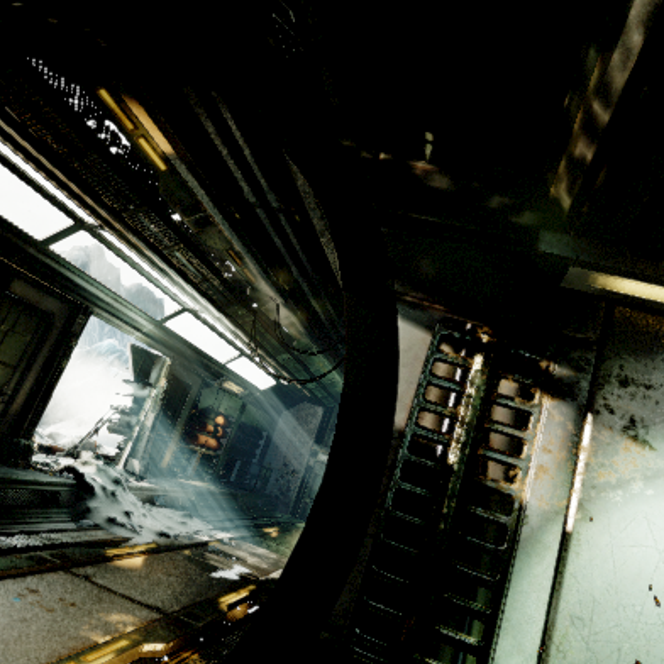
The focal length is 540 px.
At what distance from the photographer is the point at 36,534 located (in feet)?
24.1

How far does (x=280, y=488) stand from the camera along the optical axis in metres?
20.5

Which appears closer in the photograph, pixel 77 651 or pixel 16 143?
pixel 77 651

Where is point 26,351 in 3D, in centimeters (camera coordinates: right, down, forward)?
(-484, 27, 885)

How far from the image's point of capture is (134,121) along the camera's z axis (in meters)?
5.75

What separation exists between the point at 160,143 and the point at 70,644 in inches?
194

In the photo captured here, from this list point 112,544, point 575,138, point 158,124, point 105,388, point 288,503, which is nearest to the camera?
point 575,138

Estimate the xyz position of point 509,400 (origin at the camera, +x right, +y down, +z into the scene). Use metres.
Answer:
(0.82, 0.31, 2.49)

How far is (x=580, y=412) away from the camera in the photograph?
239 centimetres

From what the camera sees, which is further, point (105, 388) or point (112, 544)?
point (105, 388)

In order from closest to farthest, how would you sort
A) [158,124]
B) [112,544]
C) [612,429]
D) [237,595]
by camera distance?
1. [612,429]
2. [158,124]
3. [237,595]
4. [112,544]

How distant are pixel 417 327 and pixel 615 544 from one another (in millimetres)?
1231

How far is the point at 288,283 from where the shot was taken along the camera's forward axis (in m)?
9.28

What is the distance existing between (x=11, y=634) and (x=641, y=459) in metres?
4.82

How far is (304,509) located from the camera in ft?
66.2

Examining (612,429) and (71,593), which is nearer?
(612,429)

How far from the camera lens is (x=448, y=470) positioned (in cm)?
246

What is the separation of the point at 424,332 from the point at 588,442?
0.87 meters

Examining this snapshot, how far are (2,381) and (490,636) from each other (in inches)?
336

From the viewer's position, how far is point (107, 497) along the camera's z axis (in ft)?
31.6

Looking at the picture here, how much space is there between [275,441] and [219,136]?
54.9 ft

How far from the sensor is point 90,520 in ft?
29.3

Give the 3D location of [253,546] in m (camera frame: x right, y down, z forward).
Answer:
(-1.64, 4.49, 11.89)
